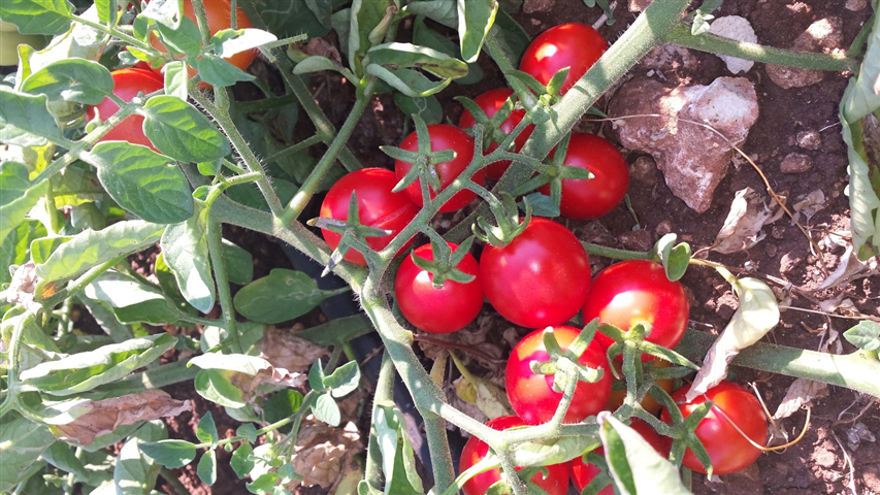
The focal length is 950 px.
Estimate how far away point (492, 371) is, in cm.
31.9
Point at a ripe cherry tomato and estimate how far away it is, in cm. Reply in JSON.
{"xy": [536, 275], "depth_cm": 25.9}
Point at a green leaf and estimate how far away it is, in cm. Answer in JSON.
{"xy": [96, 366], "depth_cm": 25.7}
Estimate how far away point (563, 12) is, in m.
0.310
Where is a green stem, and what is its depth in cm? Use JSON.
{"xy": [758, 52], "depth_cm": 25.9}
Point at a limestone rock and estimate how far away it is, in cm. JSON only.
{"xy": [686, 139], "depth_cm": 28.6}
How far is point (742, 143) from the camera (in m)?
0.283
